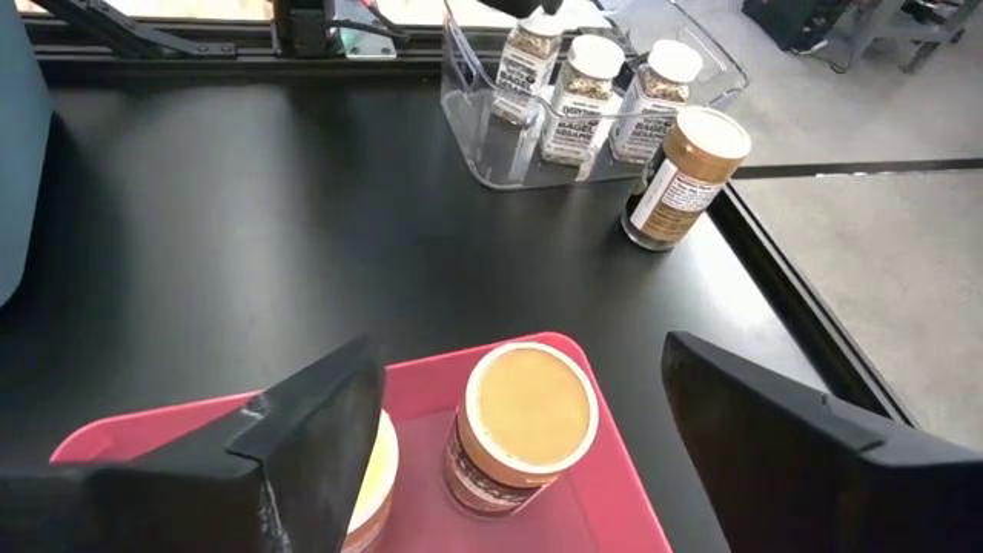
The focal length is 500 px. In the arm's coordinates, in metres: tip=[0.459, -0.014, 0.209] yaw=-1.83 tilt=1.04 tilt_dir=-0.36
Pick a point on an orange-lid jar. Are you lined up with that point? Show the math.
Orange-lid jar: at (522, 413)
Spot straight below the gripper: (446, 546)
Offset right in the image ~ 0.021 m
Offset up in the image ~ 0.031 m
Image right, in the arm's axes = (cos(yaw), sin(yaw)) = (cos(-1.83), sin(-1.83)) = (-0.256, -0.967)
Image up, in the arm's axes = (-sin(yaw), cos(yaw)) = (0.967, -0.256)
Move = offset right * image right + offset up * image up = 0.021 * (-0.256, -0.967) + 0.031 * (0.967, -0.256) = (0.025, -0.028) m
New position = tip + move = (0.459, -0.014) + (0.025, -0.028) = (0.484, -0.042) m
Length of the move = sqrt(0.025**2 + (-0.028)**2) = 0.038 m
Lined up (within 0.02 m)? 0.038 >= 0.02, so no
